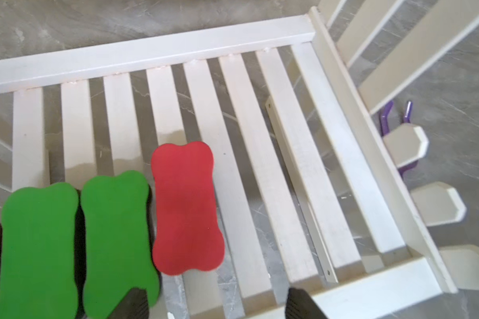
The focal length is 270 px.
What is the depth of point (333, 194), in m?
0.18
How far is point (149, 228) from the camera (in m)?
0.15
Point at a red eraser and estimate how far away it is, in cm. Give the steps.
Pixel: (187, 247)
Edge pixels: (156, 210), (215, 206)
Span in pixels = sqrt((215 - 156)^2 + (210 - 206)^2) = 59 px
Real span: about 3.3 cm
Distance from the camera = focal length * real span / span in pixels = 270 * 3.3 / 59 = 15.1 cm
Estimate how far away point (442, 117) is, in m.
0.38
